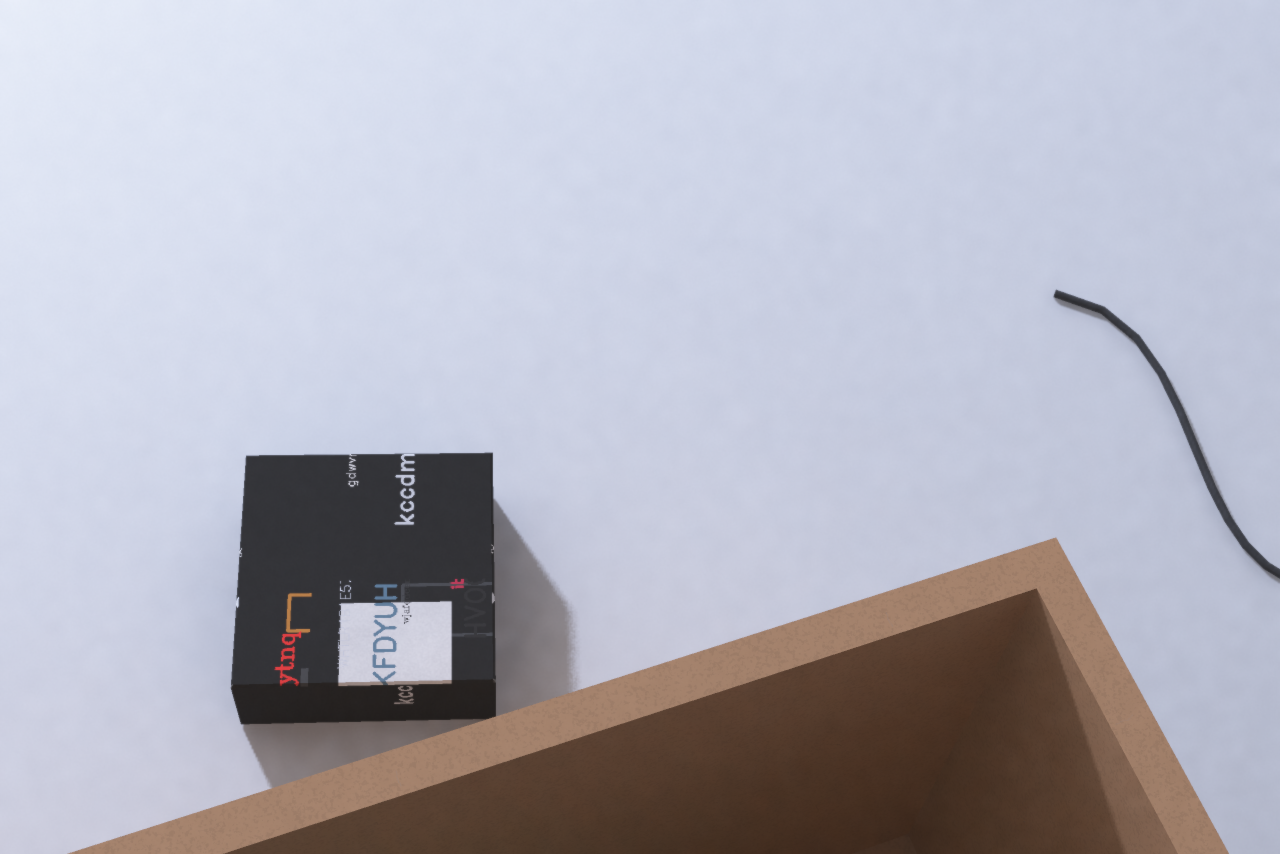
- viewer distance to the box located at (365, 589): 59.9 centimeters
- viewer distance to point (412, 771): 42.0 centimeters
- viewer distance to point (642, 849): 51.1 centimeters
